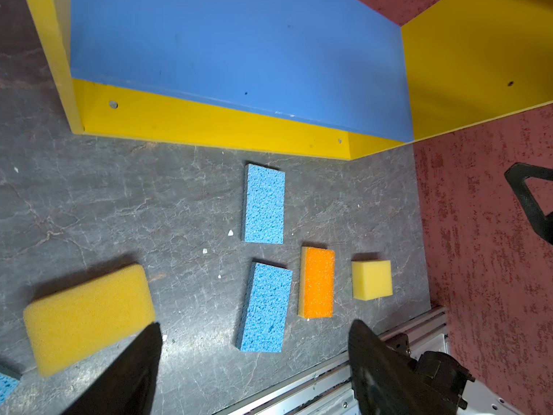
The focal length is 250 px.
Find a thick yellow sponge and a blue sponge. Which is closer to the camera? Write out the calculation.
Thick yellow sponge: pixel (80, 320), depth ≈ 26.0 cm
Blue sponge: pixel (261, 330), depth ≈ 38.1 cm
Compare the depths: 26.0 < 38.1
Answer: thick yellow sponge
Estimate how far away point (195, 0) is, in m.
0.240
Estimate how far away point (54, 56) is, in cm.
16.4
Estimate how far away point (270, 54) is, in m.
0.282
